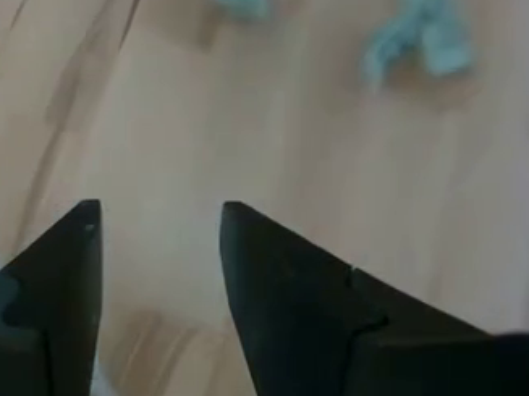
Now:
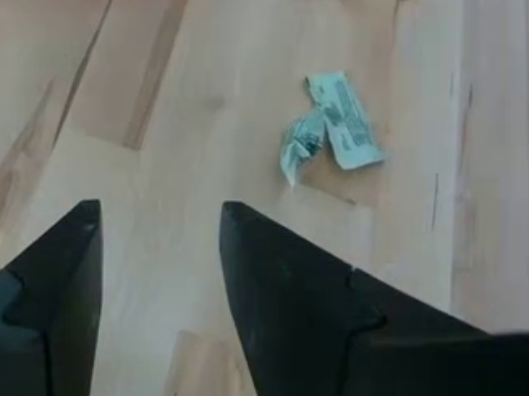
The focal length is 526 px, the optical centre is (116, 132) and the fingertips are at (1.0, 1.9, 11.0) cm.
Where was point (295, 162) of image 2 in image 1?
[380, 64]
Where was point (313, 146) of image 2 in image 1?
[400, 47]
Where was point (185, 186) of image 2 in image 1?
[259, 89]
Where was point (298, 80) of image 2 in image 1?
out of view
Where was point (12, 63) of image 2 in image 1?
out of view
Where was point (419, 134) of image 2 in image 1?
[520, 38]
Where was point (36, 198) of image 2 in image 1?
[104, 100]
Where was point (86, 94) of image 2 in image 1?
out of view
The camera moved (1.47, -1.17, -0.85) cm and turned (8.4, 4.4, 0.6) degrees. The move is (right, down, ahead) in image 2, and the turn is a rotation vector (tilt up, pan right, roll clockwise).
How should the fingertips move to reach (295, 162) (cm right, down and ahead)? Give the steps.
Same point in image 1: (380, 64)
Lens distortion: small
Corrected for the turn = (380, 64) rotated by (-8.4, -4.4, -0.6) degrees = (329, 140)
Parallax in x = 329 − 295 = 34 px
Pixels from centre = 329 − 116 = 213 px
Depth = (focal length × move right − pixels from centre × move ahead) / parallax = (526 × 1.47 − 213 × (-0.85)) / 34 = (773.22 − (-181.05)) / 34 = 954.27 / 34 = 28.1 cm
Right of the camera = (x − centre x) × depth / focal length = (295 − 116) × 28.1 / 526 = 9.6 cm
Down from the camera = (y − centre y) × depth / focal length = (162 − 132) × 28.1 / 526 = 1.6 cm
From the fingertips = (right, down, depth) − fingertips = (9.6, 1.6, 28.1) − (1.0, 1.9, 11.0) = (8.6, -0.3, 17.1) cm
Would the fingertips close on that exact spot? no
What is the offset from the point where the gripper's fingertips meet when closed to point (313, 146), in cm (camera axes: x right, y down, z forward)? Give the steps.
Same point in image 1: (400, 47)
Lens distortion: small
Corrected for the turn = (400, 47) rotated by (-8.4, -4.4, -0.6) degrees = (346, 124)
Parallax in x = 346 − 313 = 33 px
Pixels from centre = 346 − 116 = 230 px
Depth = (focal length × move right − pixels from centre × move ahead) / parallax = (526 × 1.47 − 230 × (-0.85)) / 33 = (773.22 − (-195.5)) / 33 = 968.72 / 33 = 29.4 cm
Right of the camera = (x − centre x) × depth / focal length = (313 − 116) × 29.4 / 526 = 11.0 cm
Down from the camera = (y − centre y) × depth / focal length = (146 − 132) × 29.4 / 526 = 0.8 cm
From the fingertips = (right, down, depth) − fingertips = (11.0, 0.8, 29.4) − (1.0, 1.9, 11.0) = (10.0, -1.1, 18.4) cm
Would the fingertips close on that exact spot? no
